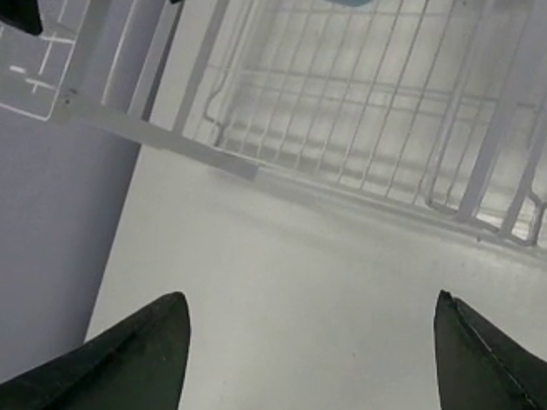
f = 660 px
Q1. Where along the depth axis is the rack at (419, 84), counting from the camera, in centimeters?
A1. 55.3 centimeters

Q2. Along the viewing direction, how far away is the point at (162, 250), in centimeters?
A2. 76.4 centimeters

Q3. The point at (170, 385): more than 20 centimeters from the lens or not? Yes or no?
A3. no

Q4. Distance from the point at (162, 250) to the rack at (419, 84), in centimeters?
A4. 36.3 centimeters

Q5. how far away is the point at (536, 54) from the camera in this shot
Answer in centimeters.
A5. 48.0 centimeters

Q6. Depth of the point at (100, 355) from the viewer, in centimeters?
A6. 10.6 centimeters

